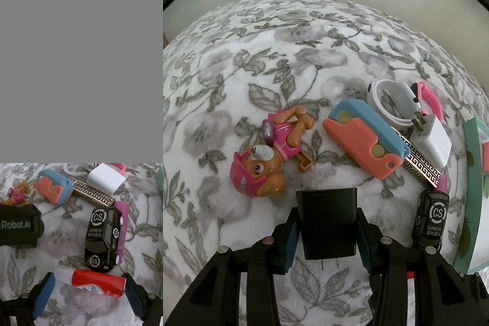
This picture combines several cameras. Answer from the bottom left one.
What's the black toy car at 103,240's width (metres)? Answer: ~0.033 meters
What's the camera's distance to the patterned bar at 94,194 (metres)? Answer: ~0.131 meters
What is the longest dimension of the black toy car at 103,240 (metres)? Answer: ~0.065 meters
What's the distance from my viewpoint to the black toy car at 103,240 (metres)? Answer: ~0.097 meters
